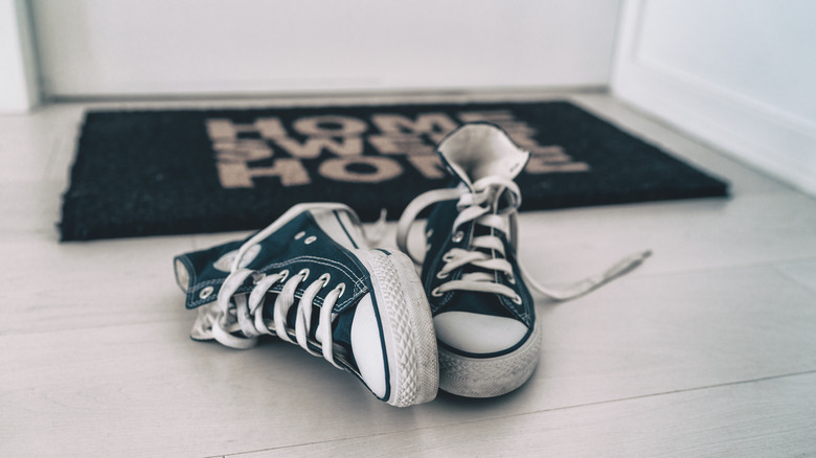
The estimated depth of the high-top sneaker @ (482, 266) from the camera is 829 millimeters.
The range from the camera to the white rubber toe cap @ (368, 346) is 721 millimeters.
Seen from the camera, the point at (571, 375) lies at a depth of 825 millimeters.
